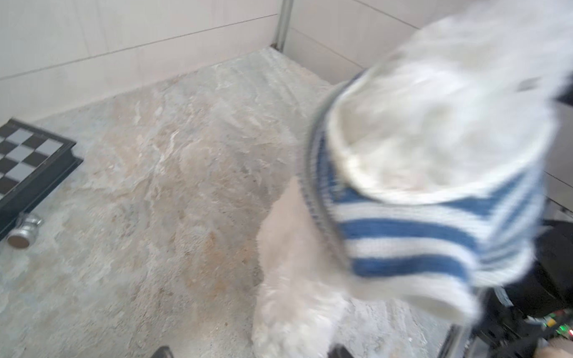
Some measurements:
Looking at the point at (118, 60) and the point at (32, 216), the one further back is the point at (118, 60).
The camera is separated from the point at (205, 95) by 25.3 inches.
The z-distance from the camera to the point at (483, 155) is 4.3 inches.
